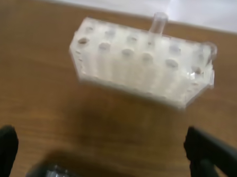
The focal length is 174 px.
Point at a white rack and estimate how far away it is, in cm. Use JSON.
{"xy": [138, 66], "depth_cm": 22.2}
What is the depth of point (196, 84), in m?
0.208
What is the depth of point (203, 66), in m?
0.210
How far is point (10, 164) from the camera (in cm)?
9.2
